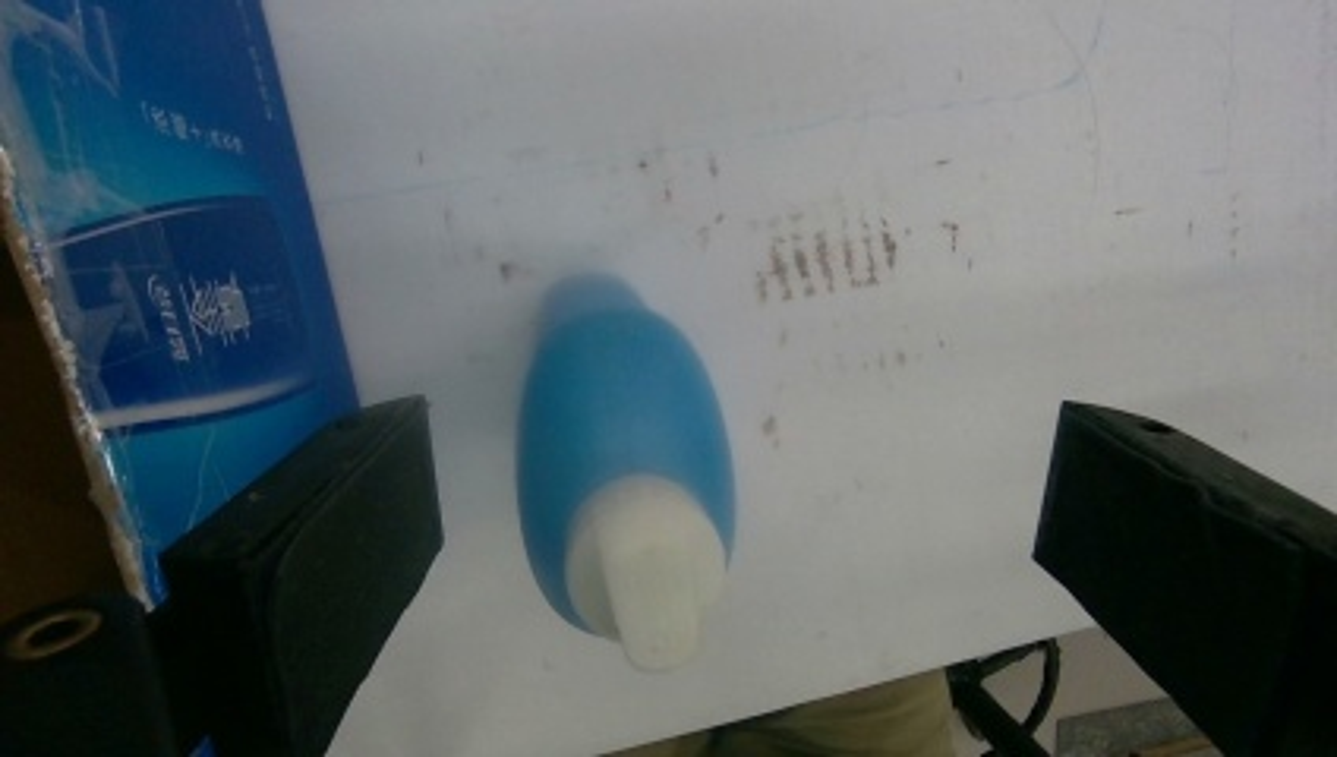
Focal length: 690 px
depth of the bottle at (625, 468) = 0.150 m.
width across the white cap = 0.032 m.
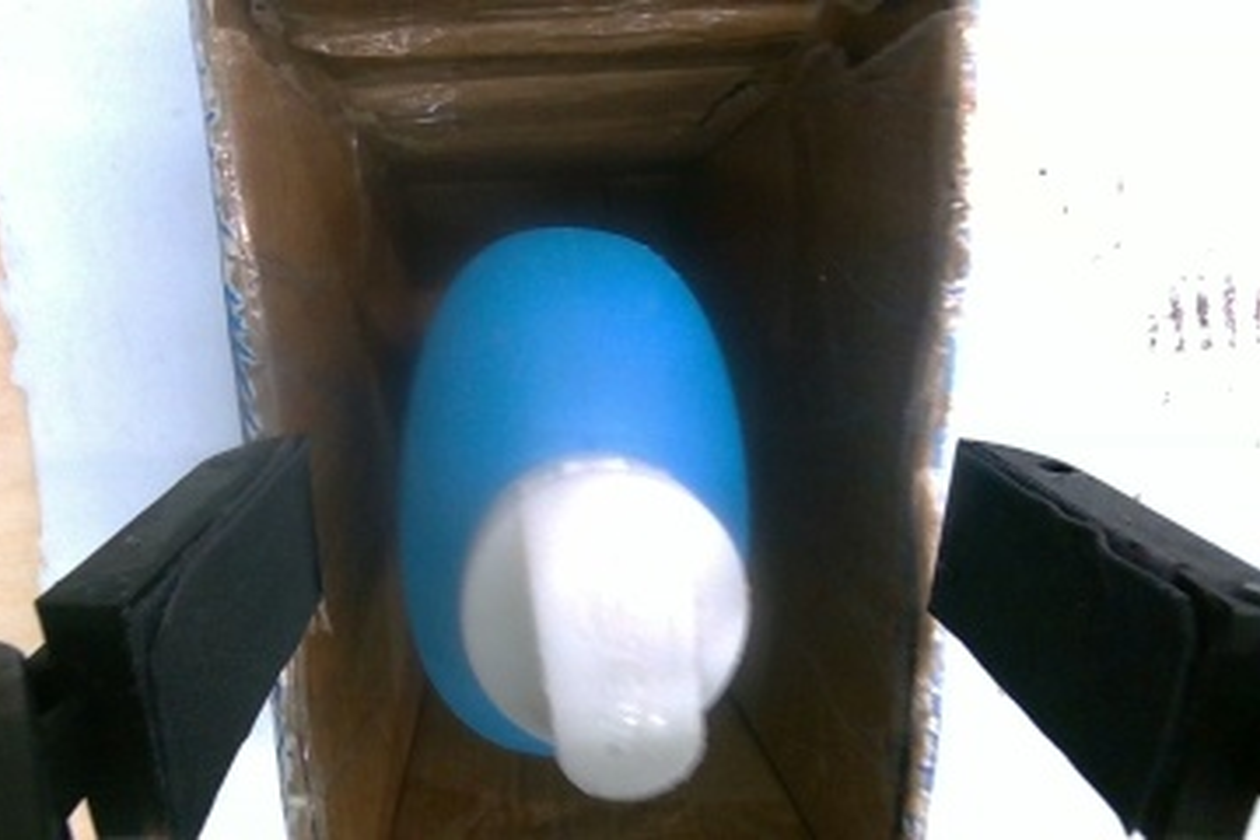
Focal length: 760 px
depth of the white cap = 0.080 m.
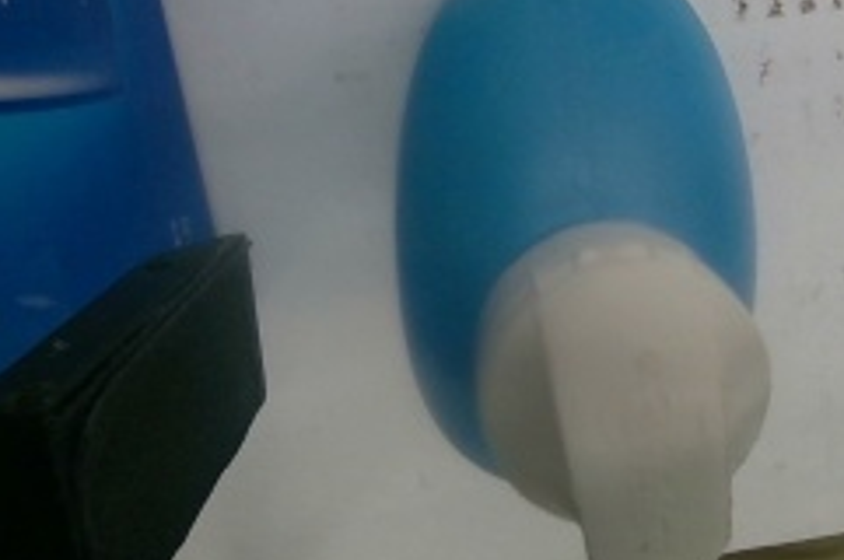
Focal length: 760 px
depth of the white cap = 0.079 m.
